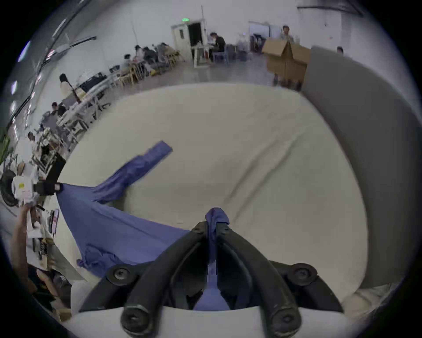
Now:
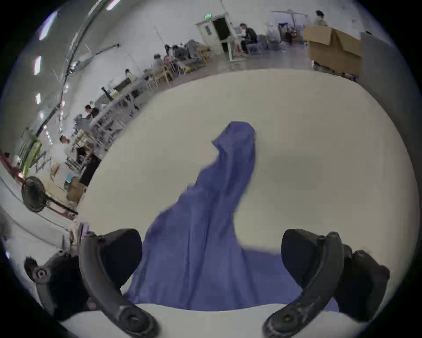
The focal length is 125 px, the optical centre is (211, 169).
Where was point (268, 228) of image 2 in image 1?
[165, 183]
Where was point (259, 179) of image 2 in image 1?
[166, 158]
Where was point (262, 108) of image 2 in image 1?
[185, 116]
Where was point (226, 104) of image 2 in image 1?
[163, 113]
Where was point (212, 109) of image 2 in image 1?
[153, 116]
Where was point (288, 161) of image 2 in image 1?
[186, 148]
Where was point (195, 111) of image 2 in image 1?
[142, 117]
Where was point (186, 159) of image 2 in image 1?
[130, 149]
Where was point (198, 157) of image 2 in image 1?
[137, 148]
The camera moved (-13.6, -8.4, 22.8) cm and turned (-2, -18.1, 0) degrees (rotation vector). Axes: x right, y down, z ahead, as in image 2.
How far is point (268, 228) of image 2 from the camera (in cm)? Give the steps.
In image 1: (165, 183)
Lens distortion: too large to triangulate
Depth by eye ≈ 21.6 cm
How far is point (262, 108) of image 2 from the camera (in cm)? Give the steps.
In image 1: (185, 116)
Lens distortion: too large to triangulate
Depth by eye ≈ 41.6 cm
